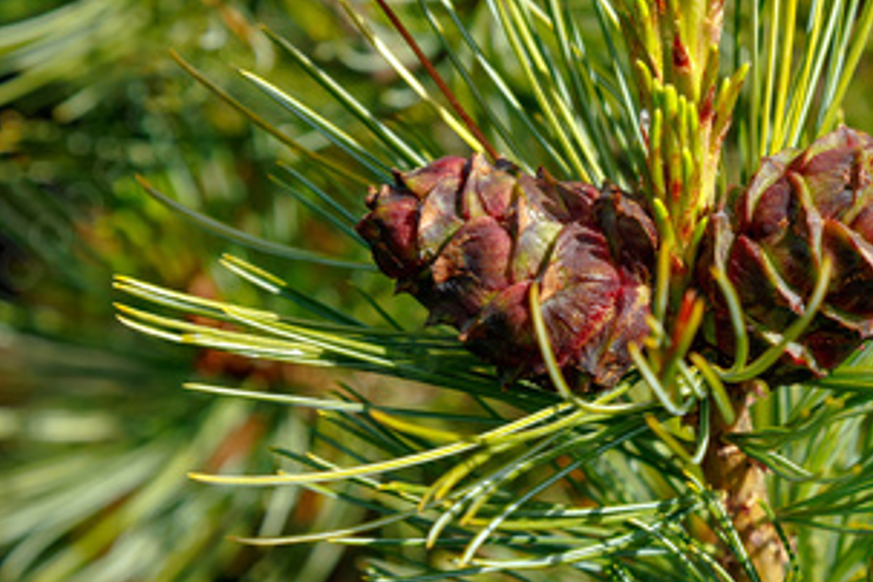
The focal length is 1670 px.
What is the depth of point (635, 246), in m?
0.297
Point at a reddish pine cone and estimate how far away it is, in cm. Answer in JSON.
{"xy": [514, 252], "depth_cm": 28.1}
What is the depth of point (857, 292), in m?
0.279
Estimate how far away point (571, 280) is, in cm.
28.3
